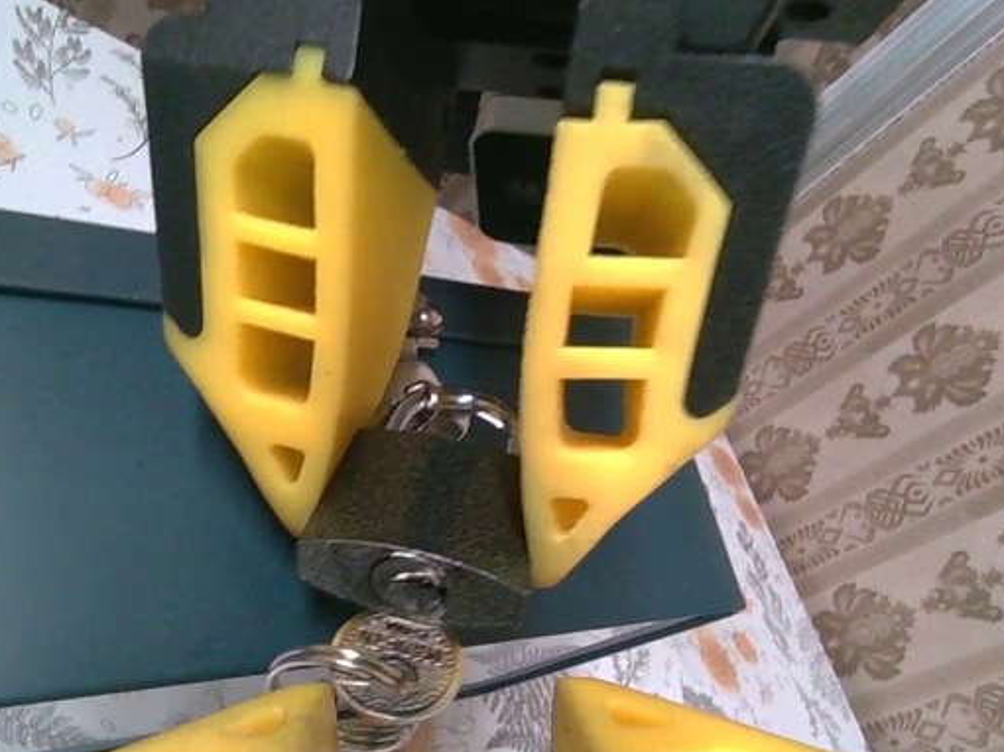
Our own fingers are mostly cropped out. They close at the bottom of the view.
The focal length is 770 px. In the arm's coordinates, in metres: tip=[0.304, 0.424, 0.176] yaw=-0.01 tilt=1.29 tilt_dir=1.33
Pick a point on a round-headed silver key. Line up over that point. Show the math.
Round-headed silver key: at (398, 656)
Going straight down, the gripper lands at: (388, 749)
Error right in the picture: about -0.002 m
Error up in the picture: about 0.011 m
Picture right, in the arm's axes = (cos(yaw), sin(yaw)) = (cos(-0.01), sin(-0.01)) = (1.000, -0.010)
Picture up, in the arm's axes = (-sin(yaw), cos(yaw)) = (0.010, 1.000)
Move = error right * picture right + error up * picture up = -0.002 * (1.000, -0.010) + 0.011 * (0.010, 1.000) = (-0.002, 0.011) m
Goal = tip + move = (0.304, 0.424) + (-0.002, 0.011) = (0.302, 0.435) m
Length of the move = sqrt((-0.002)^2 + 0.011^2) = 0.011 m
Already lined up (within 0.02 m)? 0.011 < 0.02, so yes
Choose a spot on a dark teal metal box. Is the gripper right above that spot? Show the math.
Dark teal metal box: at (38, 445)
Going straight down, the gripper lands at: (388, 749)
Error right in the picture: about -0.053 m
Error up in the picture: about 0.032 m
Picture right, in the arm's axes = (cos(yaw), sin(yaw)) = (cos(-0.01), sin(-0.01)) = (1.000, -0.010)
Picture up, in the arm's axes = (-sin(yaw), cos(yaw)) = (0.010, 1.000)
Move = error right * picture right + error up * picture up = -0.053 * (1.000, -0.010) + 0.032 * (0.010, 1.000) = (-0.053, 0.033) m
Goal = tip + move = (0.304, 0.424) + (-0.053, 0.033) = (0.251, 0.457) m
Length of the move = sqrt((-0.053)^2 + 0.033^2) = 0.062 m
Lined up (within 0.02 m)? 0.062 >= 0.02, so no
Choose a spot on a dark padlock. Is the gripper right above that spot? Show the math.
Dark padlock: at (414, 512)
Going straight down, the gripper lands at: (388, 749)
Error right in the picture: about -0.011 m, after correcting for the viewing angle (in raw pixels, the point is right of the landing spot)
Error up in the picture: about 0.022 m
Picture right, in the arm's axes = (cos(yaw), sin(yaw)) = (cos(-0.01), sin(-0.01)) = (1.000, -0.010)
Picture up, in the arm's axes = (-sin(yaw), cos(yaw)) = (0.010, 1.000)
Move = error right * picture right + error up * picture up = -0.011 * (1.000, -0.010) + 0.022 * (0.010, 1.000) = (-0.011, 0.022) m
Goal = tip + move = (0.304, 0.424) + (-0.011, 0.022) = (0.293, 0.446) m
Length of the move = sqrt((-0.011)^2 + 0.022^2) = 0.025 m
Lined up (within 0.02 m)? 0.025 >= 0.02, so no
